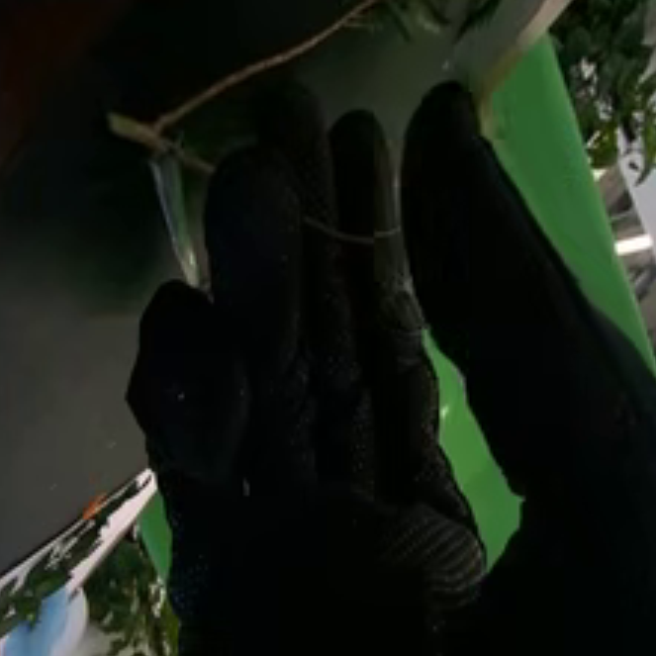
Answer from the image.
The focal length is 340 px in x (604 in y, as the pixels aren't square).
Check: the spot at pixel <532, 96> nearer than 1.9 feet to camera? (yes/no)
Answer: No
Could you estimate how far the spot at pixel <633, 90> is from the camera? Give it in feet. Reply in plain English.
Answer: The depth at the spot at pixel <633, 90> is 7.9 feet.
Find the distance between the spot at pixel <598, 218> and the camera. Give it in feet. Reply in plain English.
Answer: Looking through the camera, the spot at pixel <598, 218> is about 3.9 feet away.
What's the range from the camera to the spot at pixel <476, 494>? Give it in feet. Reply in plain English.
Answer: The spot at pixel <476, 494> sits 4.3 feet from the camera.
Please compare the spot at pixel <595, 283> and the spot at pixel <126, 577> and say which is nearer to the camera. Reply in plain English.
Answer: Of the spot at pixel <595, 283> and the spot at pixel <126, 577>, the shallower in depth is the spot at pixel <595, 283>.
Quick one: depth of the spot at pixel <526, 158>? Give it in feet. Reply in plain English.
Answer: The spot at pixel <526, 158> appears at a camera distance of 4.0 feet.
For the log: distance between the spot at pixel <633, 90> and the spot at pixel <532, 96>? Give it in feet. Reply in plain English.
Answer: Taking depth into account, the spot at pixel <633, 90> and the spot at pixel <532, 96> are 6.5 feet apart.
